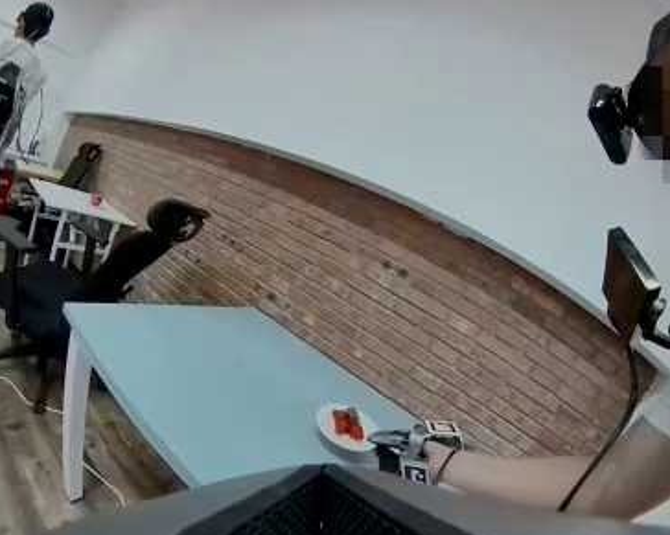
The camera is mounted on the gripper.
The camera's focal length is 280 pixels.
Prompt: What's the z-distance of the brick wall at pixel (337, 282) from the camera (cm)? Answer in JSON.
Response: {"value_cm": 113.3}

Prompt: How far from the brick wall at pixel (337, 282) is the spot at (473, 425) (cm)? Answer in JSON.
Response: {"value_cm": 76.6}

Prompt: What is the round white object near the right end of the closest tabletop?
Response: It is a small white plate with red pieces on it.

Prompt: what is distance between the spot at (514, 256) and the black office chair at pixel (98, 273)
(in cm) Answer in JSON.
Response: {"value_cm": 138.7}

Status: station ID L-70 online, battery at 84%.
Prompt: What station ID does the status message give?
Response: L-70

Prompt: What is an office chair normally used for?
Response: Sitting on

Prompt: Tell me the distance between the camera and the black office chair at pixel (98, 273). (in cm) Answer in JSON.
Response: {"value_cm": 79.6}

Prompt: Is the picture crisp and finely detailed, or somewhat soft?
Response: The picture is somewhat soft, with little fine detail.

